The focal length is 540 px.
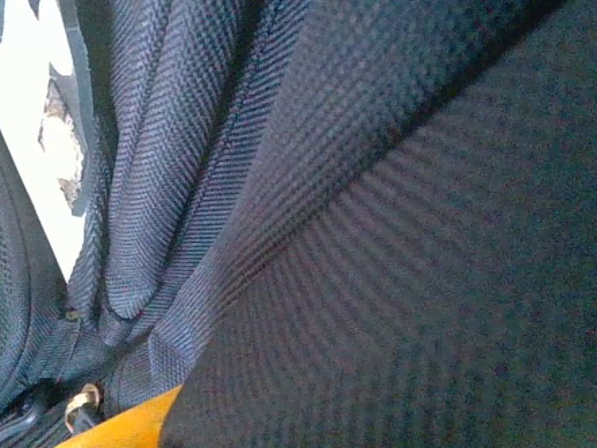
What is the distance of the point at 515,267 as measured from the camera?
0.048m

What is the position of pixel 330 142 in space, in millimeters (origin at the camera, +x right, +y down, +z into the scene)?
(4, -10, 66)

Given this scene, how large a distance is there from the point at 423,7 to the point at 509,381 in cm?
3.6

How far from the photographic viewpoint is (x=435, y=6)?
53 millimetres

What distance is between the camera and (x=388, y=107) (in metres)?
0.060

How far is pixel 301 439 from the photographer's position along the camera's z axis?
5.7 cm

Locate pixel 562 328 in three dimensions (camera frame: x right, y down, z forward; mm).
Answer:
(21, 8, 45)

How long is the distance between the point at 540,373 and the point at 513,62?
0.093 feet

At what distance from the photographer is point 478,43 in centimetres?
5.4

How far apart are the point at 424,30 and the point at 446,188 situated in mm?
16

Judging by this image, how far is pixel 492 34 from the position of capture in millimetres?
53

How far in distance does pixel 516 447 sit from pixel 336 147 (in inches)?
1.42

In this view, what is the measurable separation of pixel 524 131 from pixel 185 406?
0.052m

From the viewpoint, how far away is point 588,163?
1.82 inches

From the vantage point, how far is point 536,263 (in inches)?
1.84

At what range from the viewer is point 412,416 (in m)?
0.052

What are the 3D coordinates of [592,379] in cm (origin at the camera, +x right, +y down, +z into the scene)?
(2.3, 1.2, 4.4)
